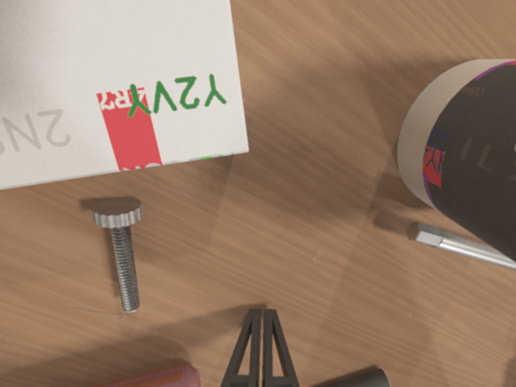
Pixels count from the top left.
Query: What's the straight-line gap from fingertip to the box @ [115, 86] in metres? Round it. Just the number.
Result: 0.10
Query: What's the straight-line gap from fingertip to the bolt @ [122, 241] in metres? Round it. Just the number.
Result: 0.06
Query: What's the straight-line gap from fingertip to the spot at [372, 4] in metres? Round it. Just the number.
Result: 0.11
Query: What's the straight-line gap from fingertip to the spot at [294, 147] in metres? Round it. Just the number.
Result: 0.07
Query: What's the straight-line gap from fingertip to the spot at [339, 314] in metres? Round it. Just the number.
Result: 0.03
